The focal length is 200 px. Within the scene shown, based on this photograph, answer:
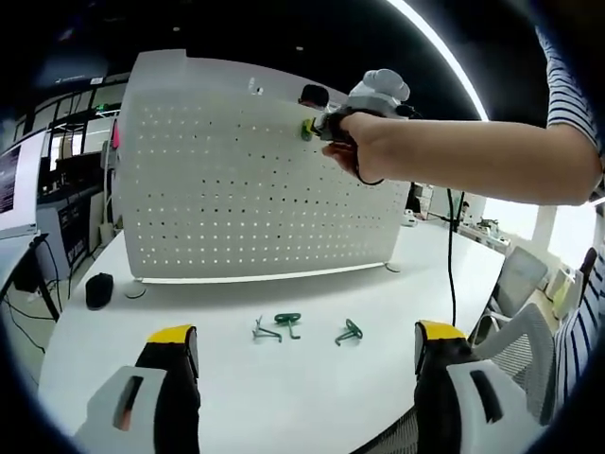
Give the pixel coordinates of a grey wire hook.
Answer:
(266, 331)

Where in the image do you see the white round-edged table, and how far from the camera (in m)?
(378, 312), 0.370 m

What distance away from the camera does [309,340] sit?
28.4 centimetres

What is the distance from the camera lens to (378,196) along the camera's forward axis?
49.5cm

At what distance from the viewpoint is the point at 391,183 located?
0.50 metres

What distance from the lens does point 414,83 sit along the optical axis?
6.843ft

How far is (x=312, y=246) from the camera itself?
45.7 cm

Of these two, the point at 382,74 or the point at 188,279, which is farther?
the point at 188,279

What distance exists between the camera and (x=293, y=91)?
244.6 cm

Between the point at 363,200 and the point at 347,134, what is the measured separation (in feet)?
0.84

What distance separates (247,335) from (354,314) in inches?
8.01

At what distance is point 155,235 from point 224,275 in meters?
0.17

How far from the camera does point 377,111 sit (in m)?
0.19

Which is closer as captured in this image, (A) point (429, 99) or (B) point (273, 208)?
(B) point (273, 208)

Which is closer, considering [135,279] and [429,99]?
[135,279]

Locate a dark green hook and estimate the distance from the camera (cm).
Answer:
(288,322), 30.7 cm

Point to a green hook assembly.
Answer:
[308,128]

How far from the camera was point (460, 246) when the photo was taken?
106.1cm

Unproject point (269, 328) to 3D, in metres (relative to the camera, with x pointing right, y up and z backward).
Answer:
(-0.055, -0.154, -0.294)

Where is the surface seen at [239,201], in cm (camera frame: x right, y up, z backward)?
(-11.8, 5.7, -35.1)

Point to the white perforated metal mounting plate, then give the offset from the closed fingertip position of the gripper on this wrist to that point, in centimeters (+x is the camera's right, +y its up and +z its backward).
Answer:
(217, 180), offset (-14.8, 14.3, -19.5)

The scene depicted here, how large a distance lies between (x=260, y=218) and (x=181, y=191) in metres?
0.16
